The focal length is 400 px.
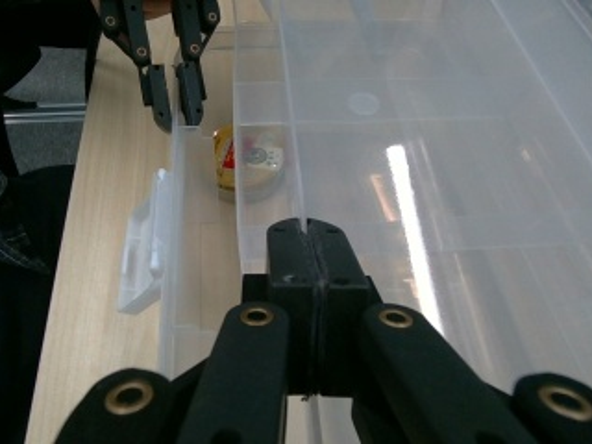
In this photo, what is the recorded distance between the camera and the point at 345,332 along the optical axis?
80 mm

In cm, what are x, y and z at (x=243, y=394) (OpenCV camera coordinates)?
(-0.7, 2.3, 5.3)

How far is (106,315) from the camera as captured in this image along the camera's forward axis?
26.7cm

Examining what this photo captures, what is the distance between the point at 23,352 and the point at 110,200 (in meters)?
0.142

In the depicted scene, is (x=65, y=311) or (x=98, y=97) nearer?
(x=65, y=311)

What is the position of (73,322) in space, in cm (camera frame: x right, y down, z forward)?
(-15.3, 6.9, 26.2)

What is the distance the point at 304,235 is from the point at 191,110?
17.0 centimetres

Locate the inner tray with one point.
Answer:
(387, 185)

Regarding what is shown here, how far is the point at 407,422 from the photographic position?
55 millimetres

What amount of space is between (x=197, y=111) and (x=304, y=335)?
0.674 feet

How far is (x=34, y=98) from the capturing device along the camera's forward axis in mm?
1322

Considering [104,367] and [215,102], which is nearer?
[104,367]

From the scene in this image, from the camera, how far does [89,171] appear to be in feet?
1.099

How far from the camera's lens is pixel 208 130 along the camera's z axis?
374 mm

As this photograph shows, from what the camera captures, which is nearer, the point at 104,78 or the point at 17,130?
the point at 104,78

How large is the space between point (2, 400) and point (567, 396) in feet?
1.184

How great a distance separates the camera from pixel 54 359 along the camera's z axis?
24.7 cm

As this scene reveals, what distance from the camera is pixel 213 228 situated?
0.315 metres
